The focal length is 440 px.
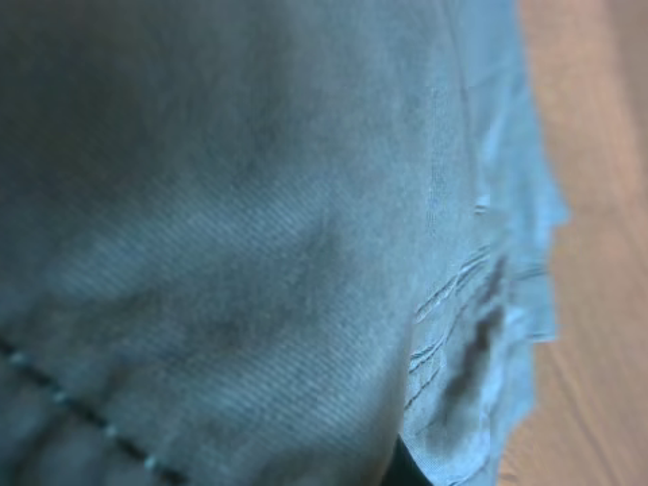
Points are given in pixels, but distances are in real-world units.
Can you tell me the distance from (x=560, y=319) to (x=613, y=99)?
180mm

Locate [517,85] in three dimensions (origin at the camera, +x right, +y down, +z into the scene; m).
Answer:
(0.126, -0.102, 0.286)

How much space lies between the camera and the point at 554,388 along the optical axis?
1.298 feet

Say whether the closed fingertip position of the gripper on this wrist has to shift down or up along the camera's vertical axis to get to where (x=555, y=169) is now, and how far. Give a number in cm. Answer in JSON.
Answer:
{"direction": "up", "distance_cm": 8.8}

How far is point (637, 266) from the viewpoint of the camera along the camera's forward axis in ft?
1.340

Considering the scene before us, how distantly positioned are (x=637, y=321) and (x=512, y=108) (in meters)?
0.290

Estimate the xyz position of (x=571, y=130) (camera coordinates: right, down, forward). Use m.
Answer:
(0.181, -0.083, 0.321)

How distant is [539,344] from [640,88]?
21.4 cm

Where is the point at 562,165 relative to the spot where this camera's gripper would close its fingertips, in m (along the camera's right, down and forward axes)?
(0.179, -0.092, 0.231)

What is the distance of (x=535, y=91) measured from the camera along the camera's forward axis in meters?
0.296

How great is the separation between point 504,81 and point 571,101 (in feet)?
0.234

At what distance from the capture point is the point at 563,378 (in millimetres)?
399

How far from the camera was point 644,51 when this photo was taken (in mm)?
310

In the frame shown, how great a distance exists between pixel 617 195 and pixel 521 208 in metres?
0.118

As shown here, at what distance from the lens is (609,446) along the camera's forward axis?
0.474 metres

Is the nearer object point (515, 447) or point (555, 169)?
point (555, 169)

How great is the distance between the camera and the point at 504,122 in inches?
11.29

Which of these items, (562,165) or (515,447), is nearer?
(562,165)

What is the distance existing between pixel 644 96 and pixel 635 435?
1.260ft

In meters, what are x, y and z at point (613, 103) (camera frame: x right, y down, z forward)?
(0.222, -0.107, 0.335)

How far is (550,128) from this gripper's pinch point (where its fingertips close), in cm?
29.3

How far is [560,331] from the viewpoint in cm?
37.7

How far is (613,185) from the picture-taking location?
36.2 centimetres
